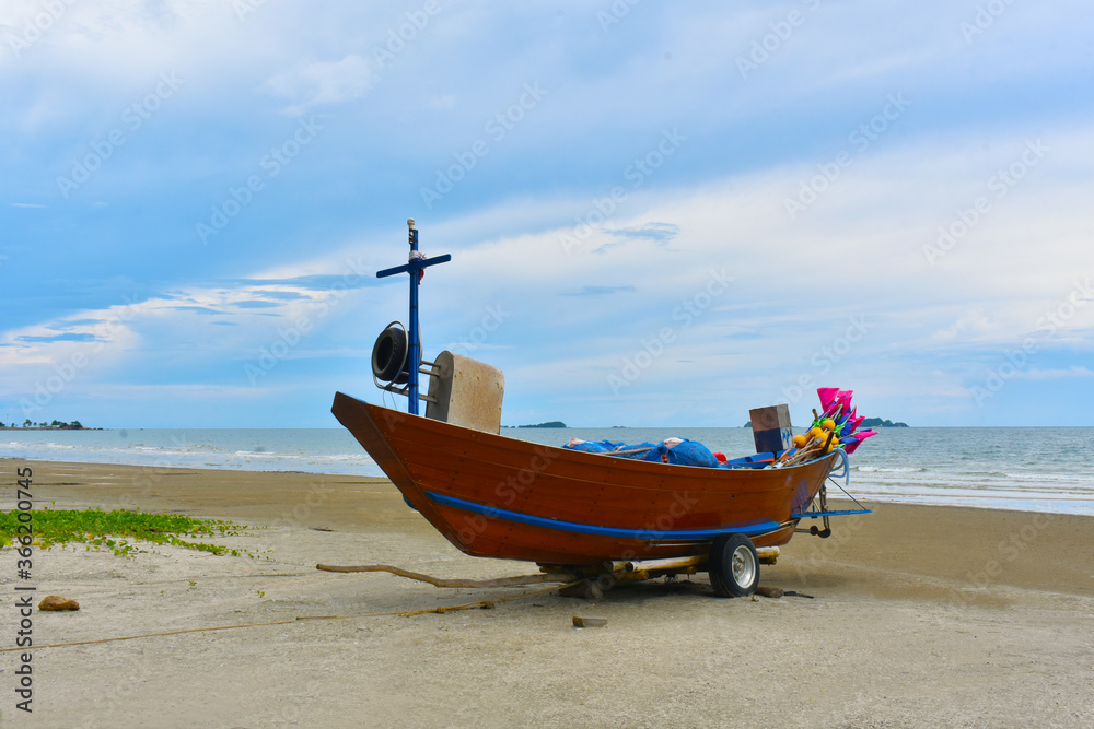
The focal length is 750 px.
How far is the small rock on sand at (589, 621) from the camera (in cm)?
614.5
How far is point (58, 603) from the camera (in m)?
6.363
